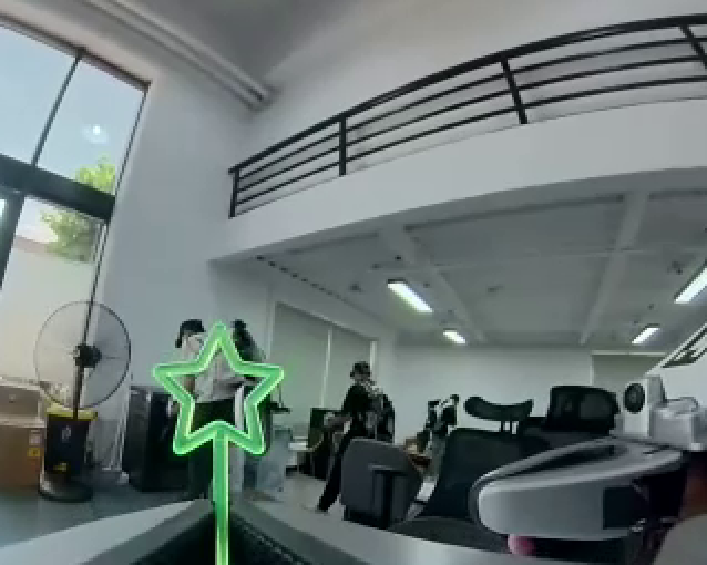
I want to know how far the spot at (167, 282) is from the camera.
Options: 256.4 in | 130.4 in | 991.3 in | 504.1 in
130.4 in
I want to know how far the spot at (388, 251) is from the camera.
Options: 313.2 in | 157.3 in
157.3 in
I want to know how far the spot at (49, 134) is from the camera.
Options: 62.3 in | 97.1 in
97.1 in
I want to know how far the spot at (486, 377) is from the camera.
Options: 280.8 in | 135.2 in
280.8 in
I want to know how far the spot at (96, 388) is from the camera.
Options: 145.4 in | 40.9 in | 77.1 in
77.1 in
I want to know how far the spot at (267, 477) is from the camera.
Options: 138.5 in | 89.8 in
138.5 in
